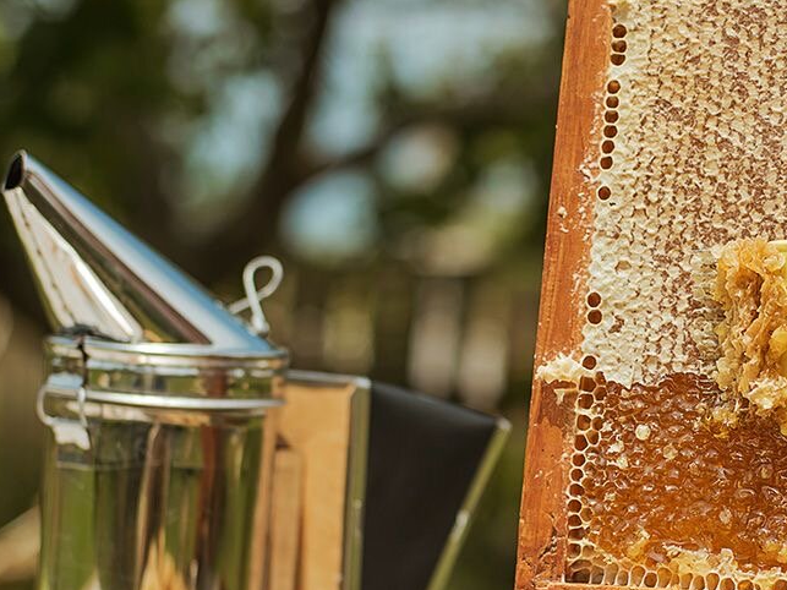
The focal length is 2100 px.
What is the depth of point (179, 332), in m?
0.94
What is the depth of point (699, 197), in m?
0.82
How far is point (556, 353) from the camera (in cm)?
82.4
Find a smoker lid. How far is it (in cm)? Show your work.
Location: (113, 274)
Opposite edges: (3, 194), (269, 355)
Size in pixels = √((269 - 3)² + (355 - 194)²) = 311 px
Actual size ≈ 13.9 cm
Depth = focal length × actual size / size in pixels = 2100 × 13.9 / 311 = 93.9 cm
